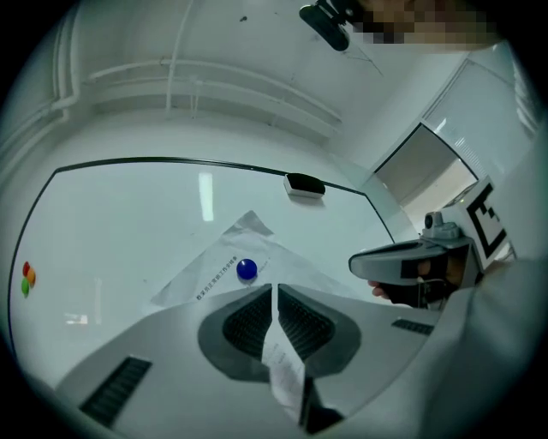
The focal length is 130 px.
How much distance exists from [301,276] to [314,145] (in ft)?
7.482

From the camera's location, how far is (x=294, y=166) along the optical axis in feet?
3.577

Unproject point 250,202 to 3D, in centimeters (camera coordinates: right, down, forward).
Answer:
(-5.0, -3.3, 25.1)

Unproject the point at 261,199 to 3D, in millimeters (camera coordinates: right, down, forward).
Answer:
(-29, -43, 269)

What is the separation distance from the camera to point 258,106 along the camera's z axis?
53.02 inches

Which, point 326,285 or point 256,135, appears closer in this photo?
point 326,285

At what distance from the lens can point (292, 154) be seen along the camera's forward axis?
1.259 metres

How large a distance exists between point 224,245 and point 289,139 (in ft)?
5.999

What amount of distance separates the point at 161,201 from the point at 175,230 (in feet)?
0.210

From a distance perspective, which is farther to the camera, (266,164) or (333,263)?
(266,164)

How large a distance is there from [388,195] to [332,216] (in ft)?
4.521

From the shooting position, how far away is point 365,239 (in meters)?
0.343

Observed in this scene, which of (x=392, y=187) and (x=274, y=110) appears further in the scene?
(x=392, y=187)

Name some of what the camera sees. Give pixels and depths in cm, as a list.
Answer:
- magnet (247, 268): 17.0 cm

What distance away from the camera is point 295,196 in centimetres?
32.1

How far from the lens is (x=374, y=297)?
23.0cm

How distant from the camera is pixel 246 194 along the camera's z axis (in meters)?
0.260

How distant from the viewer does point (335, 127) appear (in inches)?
71.65
